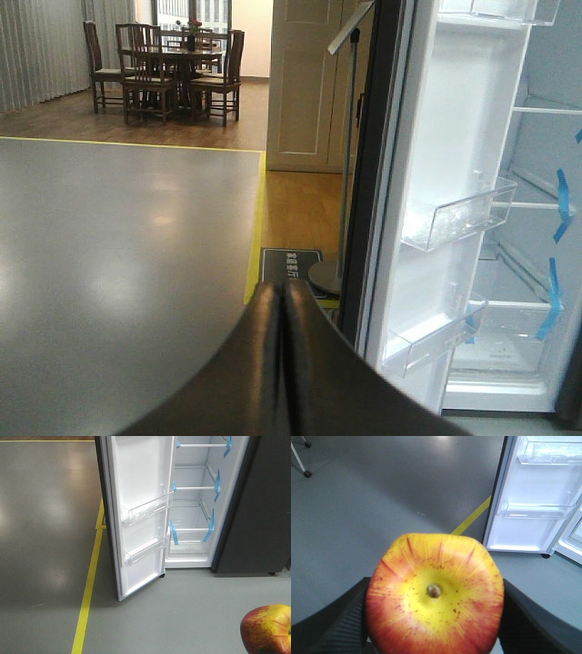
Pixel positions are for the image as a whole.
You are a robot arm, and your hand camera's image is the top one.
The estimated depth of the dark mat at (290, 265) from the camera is 2.11 m.
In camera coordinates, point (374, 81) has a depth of 0.75 m.
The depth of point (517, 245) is 1.47 m.
